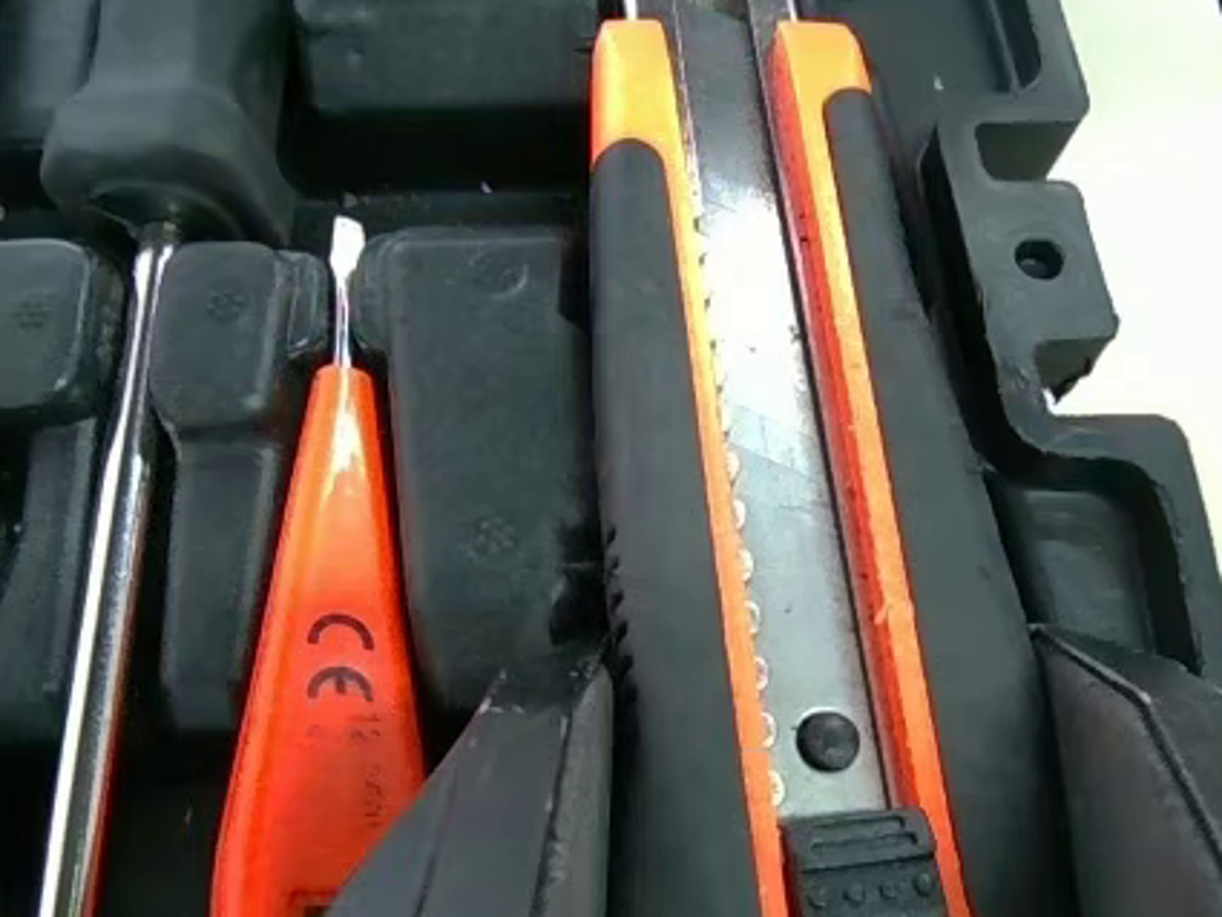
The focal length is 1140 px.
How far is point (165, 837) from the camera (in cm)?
10.0
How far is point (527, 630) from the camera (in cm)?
10.2
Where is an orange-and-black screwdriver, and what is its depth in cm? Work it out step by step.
Location: (326, 754)
Endpoints: (246, 710), (421, 743)
Size in the image = sqrt((421 - 246)**2 + (743 - 710)**2) = 178 px
Real size ~ 1.5 cm
Depth = focal length * real size / size in the image = 1140 * 1.5 / 178 = 9.6 cm
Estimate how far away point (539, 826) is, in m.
0.08
